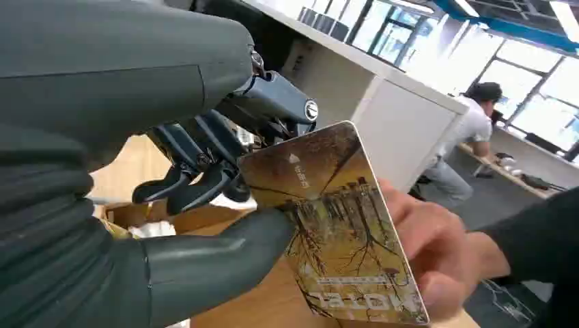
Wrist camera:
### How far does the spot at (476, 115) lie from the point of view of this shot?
192.9cm

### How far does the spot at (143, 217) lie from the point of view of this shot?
24.3cm

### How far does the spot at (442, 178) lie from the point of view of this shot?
204.1cm

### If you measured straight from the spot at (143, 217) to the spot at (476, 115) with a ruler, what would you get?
218.6cm

